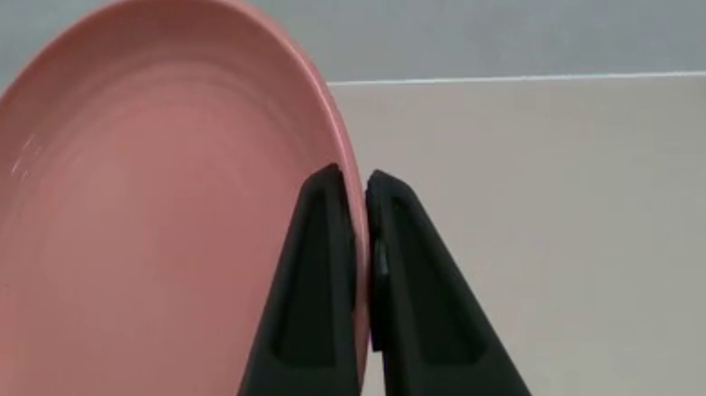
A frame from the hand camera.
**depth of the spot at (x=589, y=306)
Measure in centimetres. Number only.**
35.9

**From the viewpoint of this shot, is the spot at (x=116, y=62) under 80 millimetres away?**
no

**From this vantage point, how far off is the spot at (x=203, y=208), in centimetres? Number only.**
15.4

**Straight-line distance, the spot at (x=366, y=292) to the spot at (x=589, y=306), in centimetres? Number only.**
29.2

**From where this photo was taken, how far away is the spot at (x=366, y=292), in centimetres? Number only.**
10.5

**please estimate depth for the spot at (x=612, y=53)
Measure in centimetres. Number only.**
64.2

